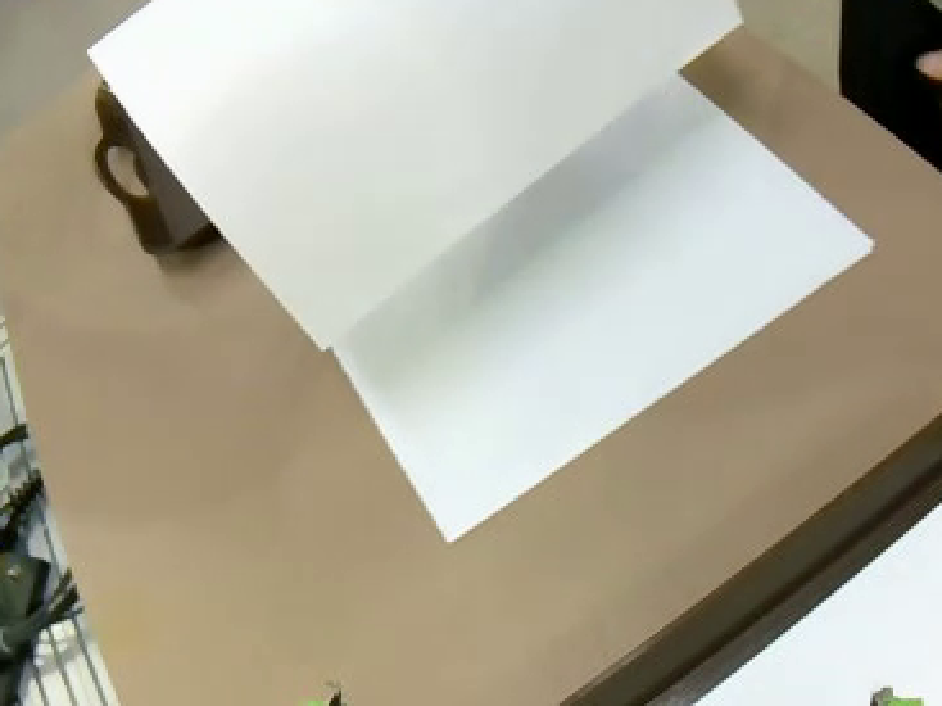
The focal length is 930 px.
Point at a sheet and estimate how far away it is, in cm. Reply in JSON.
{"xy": [671, 237], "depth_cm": 55.0}
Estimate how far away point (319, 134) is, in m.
0.393
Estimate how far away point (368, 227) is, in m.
0.430
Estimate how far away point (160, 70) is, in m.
0.357
